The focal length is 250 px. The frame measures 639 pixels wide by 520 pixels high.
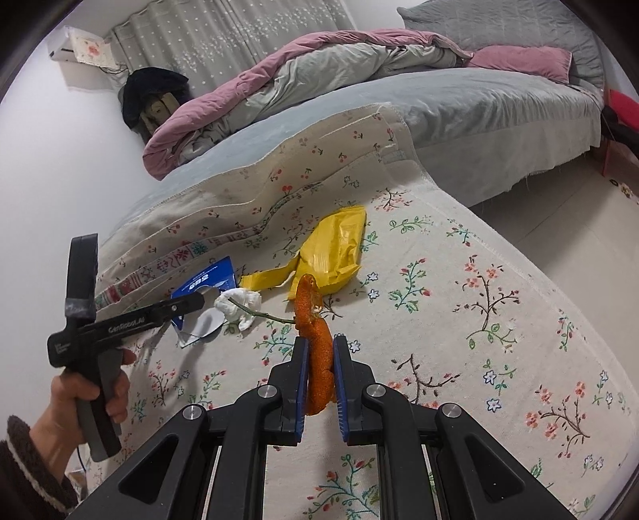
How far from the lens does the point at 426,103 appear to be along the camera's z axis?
0.273m

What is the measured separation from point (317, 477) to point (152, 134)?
263.4 centimetres

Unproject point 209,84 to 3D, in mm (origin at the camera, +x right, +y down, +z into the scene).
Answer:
(-1161, -2049, 1751)

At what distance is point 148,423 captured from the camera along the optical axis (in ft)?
0.597

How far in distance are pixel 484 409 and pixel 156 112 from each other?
106.51 inches

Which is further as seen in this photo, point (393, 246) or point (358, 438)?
point (393, 246)

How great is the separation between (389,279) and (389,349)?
6.2 centimetres

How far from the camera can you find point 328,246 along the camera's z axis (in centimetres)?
23.1

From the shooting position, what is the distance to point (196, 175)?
0.339 metres

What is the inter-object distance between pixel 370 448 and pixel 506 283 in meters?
0.155

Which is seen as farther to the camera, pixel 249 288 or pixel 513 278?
pixel 249 288

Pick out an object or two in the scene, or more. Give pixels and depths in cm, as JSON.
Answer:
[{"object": "blue box", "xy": [208, 280], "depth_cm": 24.9}, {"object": "tissue", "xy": [249, 298], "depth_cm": 21.7}, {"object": "yellow wrapper", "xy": [336, 252], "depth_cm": 22.7}, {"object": "orange peel", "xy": [316, 336], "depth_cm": 11.2}, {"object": "floral cloth", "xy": [479, 320], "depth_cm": 14.6}, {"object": "bed", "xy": [479, 100], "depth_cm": 26.5}]

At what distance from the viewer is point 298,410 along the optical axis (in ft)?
0.223

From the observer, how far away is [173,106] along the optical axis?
156.0 cm

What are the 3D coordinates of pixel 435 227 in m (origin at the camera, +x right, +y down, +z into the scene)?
(0.111, -0.053, 0.218)

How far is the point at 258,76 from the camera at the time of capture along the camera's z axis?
0.718 m

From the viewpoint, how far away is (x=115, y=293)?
0.251 metres

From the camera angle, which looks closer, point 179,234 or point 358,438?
point 358,438
